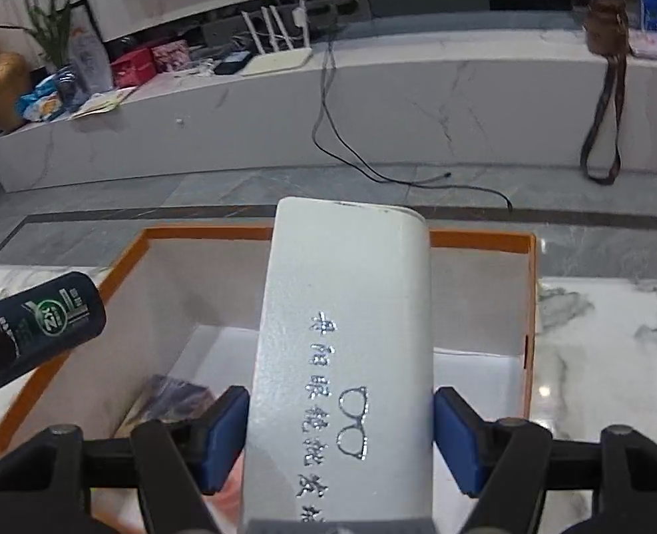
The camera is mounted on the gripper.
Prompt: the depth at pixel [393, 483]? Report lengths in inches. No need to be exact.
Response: About 4 in

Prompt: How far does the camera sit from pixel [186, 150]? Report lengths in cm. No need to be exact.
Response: About 155 cm

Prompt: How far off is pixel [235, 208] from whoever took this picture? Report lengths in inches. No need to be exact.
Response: About 54 in

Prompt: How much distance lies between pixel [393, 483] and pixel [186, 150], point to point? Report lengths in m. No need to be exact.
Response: About 1.58 m

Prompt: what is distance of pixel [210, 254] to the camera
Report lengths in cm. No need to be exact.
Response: About 37 cm

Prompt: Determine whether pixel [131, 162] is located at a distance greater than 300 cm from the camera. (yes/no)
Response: No

